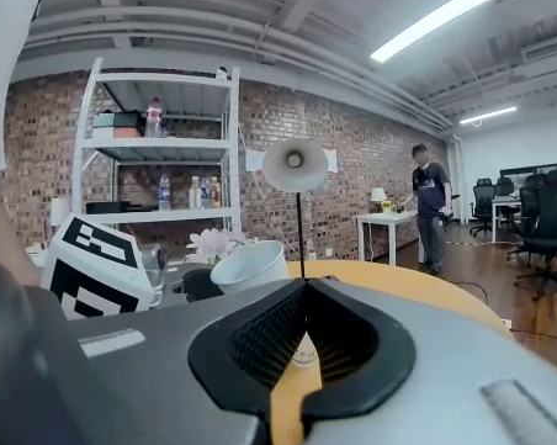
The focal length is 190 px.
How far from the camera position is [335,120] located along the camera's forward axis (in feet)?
6.742

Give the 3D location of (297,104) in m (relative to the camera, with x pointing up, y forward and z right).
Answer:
(1.346, 1.838, 0.189)

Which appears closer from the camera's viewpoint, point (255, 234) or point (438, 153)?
point (255, 234)

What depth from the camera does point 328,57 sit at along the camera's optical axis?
1.410 m

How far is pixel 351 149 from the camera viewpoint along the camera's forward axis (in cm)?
218.6

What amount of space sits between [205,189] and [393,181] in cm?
274.6

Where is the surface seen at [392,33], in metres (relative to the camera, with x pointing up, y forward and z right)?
(2.144, 1.195, 1.261)

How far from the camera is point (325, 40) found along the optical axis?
4.901ft

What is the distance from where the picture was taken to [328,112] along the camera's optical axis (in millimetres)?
2001

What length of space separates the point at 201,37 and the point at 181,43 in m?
0.304

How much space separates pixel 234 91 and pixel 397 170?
9.156ft

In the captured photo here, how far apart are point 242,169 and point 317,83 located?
1.510 meters

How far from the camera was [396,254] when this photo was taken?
2576mm

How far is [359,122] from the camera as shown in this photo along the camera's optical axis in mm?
2212

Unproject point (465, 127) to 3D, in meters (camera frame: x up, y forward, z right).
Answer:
(1.992, 2.559, 4.205)

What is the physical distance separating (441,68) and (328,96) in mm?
1943

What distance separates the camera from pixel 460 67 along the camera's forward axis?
132.3 centimetres

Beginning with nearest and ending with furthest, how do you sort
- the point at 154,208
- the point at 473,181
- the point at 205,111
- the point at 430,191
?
the point at 154,208
the point at 205,111
the point at 430,191
the point at 473,181

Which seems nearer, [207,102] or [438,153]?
[207,102]

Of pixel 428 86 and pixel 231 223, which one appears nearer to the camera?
pixel 231 223

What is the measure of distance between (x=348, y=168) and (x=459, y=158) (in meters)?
3.524

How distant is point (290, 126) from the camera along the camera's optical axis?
1838 millimetres

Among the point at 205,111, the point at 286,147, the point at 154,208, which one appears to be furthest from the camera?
the point at 205,111
